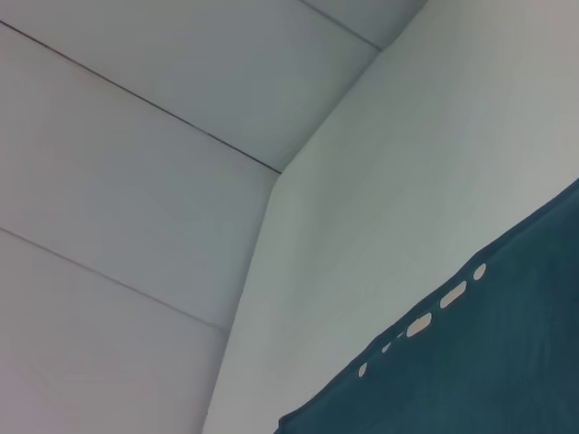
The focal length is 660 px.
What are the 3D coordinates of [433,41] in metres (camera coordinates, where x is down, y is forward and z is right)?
(-0.240, 0.910, 0.196)

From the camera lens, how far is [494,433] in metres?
0.429

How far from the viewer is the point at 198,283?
120.3 centimetres

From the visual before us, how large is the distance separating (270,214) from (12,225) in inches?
18.40

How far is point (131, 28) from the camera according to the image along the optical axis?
3.931 ft

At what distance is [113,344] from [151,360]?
65mm

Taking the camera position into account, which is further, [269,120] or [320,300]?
[269,120]

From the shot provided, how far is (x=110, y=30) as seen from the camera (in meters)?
1.209

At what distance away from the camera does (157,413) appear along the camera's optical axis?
1.042 meters

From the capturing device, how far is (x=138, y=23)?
118.7 cm

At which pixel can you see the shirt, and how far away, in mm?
(521, 379), 430 mm

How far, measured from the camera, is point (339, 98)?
4.011 ft

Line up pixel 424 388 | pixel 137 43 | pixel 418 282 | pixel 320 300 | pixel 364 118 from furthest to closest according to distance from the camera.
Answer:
pixel 137 43, pixel 364 118, pixel 320 300, pixel 418 282, pixel 424 388

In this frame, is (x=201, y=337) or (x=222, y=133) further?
(x=222, y=133)

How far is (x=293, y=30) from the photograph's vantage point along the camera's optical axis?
1128mm

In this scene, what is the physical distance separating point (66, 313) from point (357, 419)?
62.1 cm

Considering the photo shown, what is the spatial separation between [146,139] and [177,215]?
0.168 m

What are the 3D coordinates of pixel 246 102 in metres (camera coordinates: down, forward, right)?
(-0.221, 1.283, -0.084)
